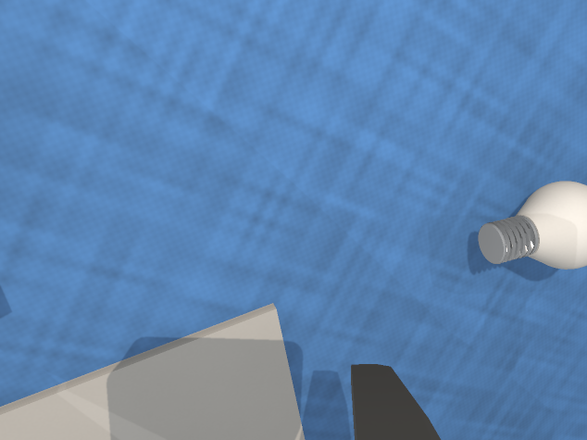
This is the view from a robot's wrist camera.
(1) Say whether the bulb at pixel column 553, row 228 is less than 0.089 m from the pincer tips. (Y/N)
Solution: N
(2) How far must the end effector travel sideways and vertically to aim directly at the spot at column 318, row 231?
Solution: Before approaching the spot at column 318, row 231, the arm must first move 0.039 m to the right and 0.005 m up.
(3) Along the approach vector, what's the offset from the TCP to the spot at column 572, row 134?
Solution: The axial distance from the jaws to the spot at column 572, row 134 is 0.095 m.
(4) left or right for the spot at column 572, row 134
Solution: Relative to my fingers, the spot at column 572, row 134 is on my right.
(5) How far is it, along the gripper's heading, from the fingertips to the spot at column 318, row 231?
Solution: To be level with the spot at column 318, row 231, the gripper must still advance 0.057 m.
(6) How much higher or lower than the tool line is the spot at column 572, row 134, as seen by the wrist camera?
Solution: In the wrist view, the vertical jog that puts the tool tip in line with the spot at column 572, row 134 is 0.023 m up.
